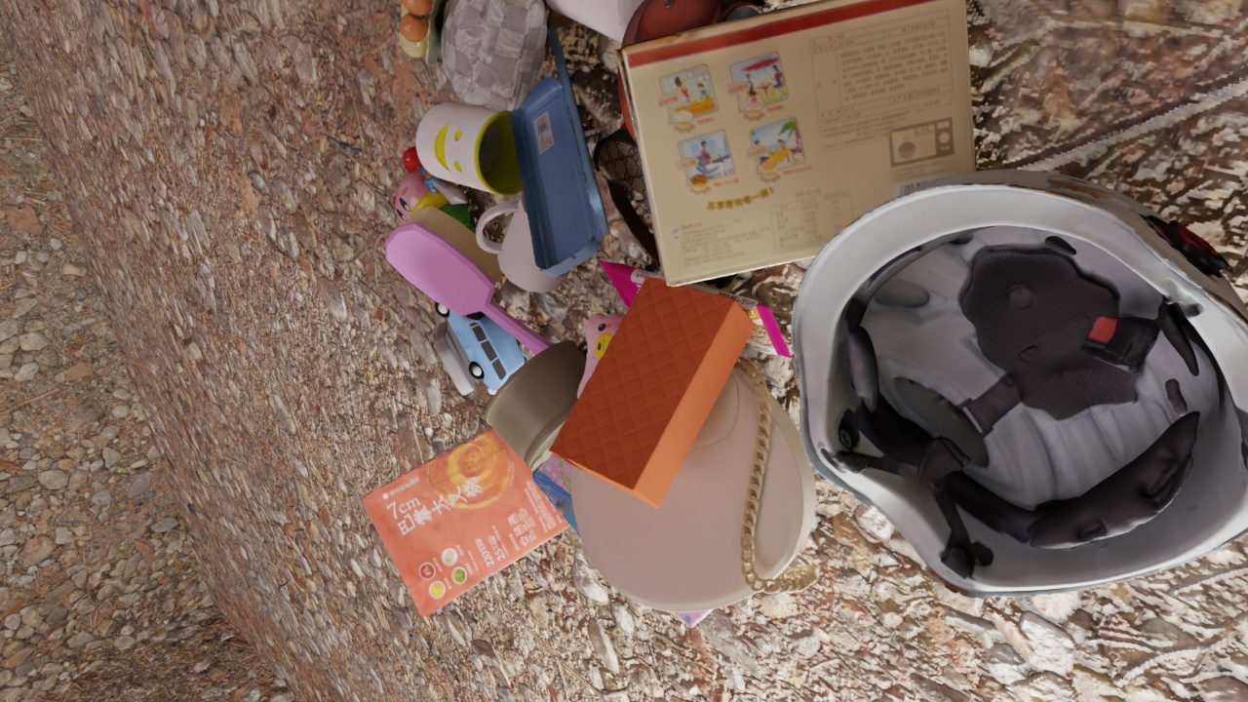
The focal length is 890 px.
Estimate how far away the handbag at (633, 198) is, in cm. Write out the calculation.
Endpoints: (610, 134), (727, 290)
Physical size ≈ 16.7 cm
Size in the image = √((727 − 610)² + (290 − 134)²) = 195 px
Depth = focal length × physical size / size in the image = 890 × 16.7 / 195 = 76.2 cm
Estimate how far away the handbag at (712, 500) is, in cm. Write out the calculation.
Endpoints: (591, 563), (798, 432)
Physical size ≈ 21.8 cm
Size in the image = √((798 − 591)² + (563 − 432)²) = 245 px
Depth = focal length × physical size / size in the image = 890 × 21.8 / 245 = 79.2 cm
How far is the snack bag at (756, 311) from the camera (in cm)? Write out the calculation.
Endpoints: (605, 274), (781, 332)
Physical size ≈ 16.8 cm
Size in the image = √((781 − 605)² + (332 − 274)²) = 185 px
Depth = focal length × physical size / size in the image = 890 × 16.8 / 185 = 80.8 cm
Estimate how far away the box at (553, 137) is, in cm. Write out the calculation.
Endpoints: (549, 29), (597, 251)
Physical size ≈ 19.7 cm
Size in the image = √((597 − 549)² + (251 − 29)²) = 227 px
Depth = focal length × physical size / size in the image = 890 × 19.7 / 227 = 77.2 cm
